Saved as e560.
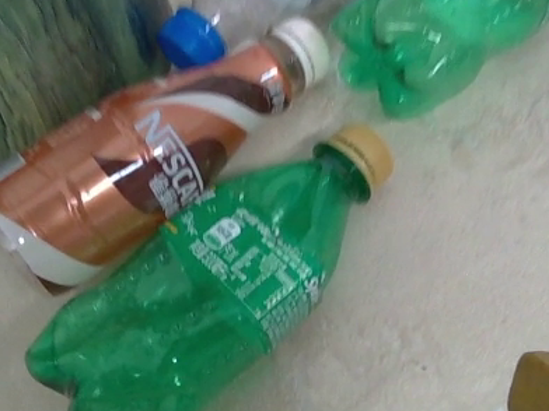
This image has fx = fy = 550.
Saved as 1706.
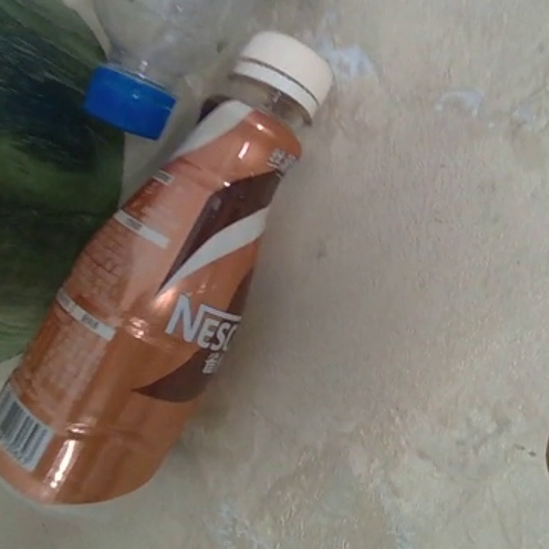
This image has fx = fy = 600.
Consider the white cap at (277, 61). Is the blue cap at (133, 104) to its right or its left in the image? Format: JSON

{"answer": "left"}

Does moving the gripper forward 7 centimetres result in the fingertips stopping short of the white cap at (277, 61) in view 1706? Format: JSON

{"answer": true}

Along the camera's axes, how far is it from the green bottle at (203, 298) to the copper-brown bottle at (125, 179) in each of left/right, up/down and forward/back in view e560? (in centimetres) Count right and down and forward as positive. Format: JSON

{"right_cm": -3.1, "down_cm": -4.2, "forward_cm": 1.5}

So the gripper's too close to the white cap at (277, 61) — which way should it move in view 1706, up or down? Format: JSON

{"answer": "down"}

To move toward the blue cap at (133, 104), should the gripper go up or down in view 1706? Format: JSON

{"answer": "up"}

